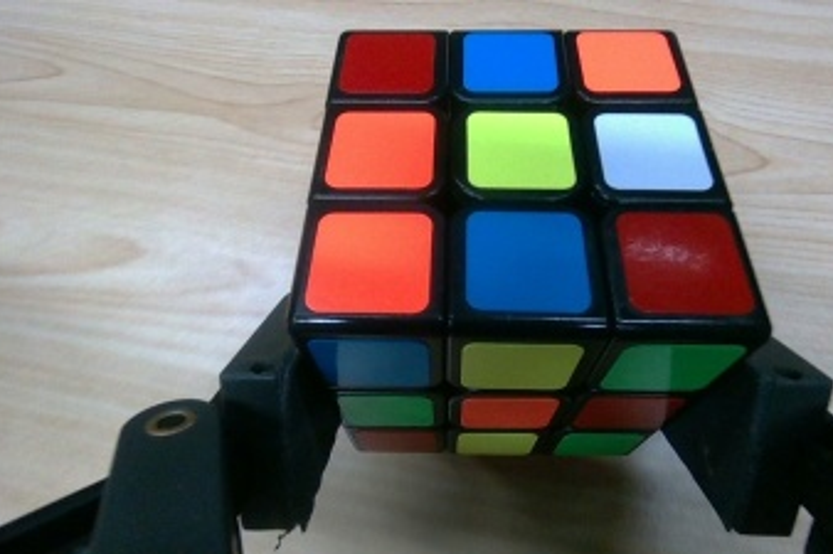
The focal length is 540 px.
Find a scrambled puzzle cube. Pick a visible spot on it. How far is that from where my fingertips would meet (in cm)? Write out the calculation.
Where the fingertips would meet: pixel (484, 336), depth ≈ 11.2 cm
Scrambled puzzle cube: pixel (521, 232), depth ≈ 6.2 cm
Forward = object depth - fingertip depth = 6.2 - 11.2 = -5.0 cm
Right of the fingertips ≈ 0.0 cm
Down from the fingertips ≈ -1.6 cm
Distance = √(forward² + right² + down²) = √((-5.0)² + 0.0² + (-1.6)²) = 5.2 cm
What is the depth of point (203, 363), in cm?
13.0
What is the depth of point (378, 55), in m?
0.08
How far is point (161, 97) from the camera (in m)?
0.18
